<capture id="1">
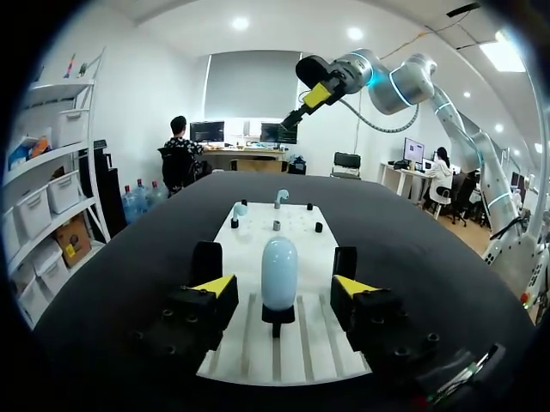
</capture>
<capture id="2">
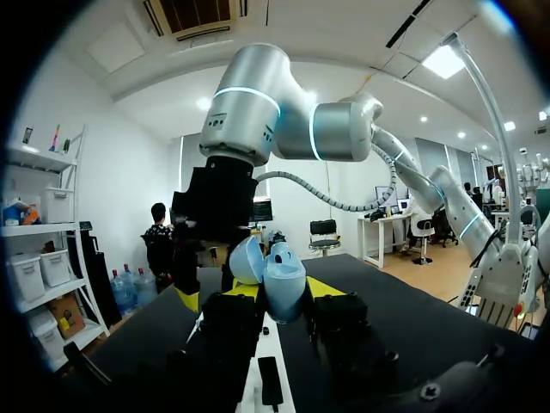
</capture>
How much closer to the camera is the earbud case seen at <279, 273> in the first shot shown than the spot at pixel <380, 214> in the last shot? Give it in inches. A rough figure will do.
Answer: 88 in
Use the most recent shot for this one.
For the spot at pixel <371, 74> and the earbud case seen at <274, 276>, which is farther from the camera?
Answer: The spot at pixel <371, 74>
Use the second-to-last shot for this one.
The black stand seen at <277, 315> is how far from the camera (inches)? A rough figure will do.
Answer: 4 in
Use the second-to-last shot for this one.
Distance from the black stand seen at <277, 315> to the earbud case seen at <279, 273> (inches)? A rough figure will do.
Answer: 1 in
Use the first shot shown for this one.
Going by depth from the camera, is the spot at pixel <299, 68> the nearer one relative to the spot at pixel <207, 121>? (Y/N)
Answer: Y
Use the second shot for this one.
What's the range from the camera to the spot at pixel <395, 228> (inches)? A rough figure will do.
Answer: 116 in
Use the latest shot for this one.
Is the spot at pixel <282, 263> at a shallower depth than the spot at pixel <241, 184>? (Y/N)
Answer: Y
